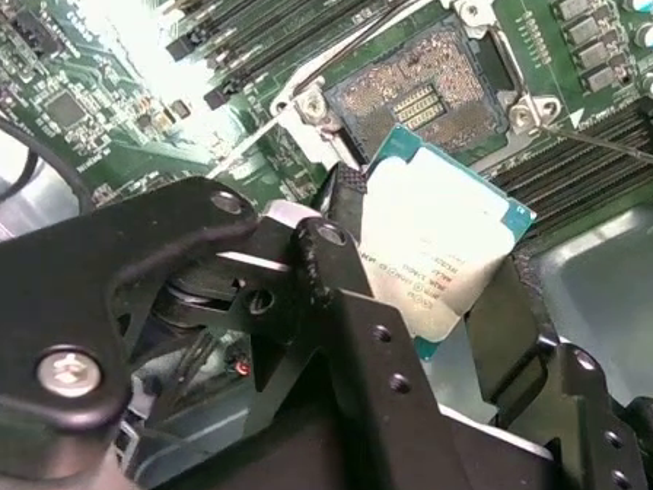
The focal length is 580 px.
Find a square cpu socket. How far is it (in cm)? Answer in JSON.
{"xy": [427, 86], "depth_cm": 22.9}
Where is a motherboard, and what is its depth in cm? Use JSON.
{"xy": [252, 57], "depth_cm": 22.2}
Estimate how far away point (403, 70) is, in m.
0.225
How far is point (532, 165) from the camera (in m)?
0.249
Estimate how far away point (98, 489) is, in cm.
6.3
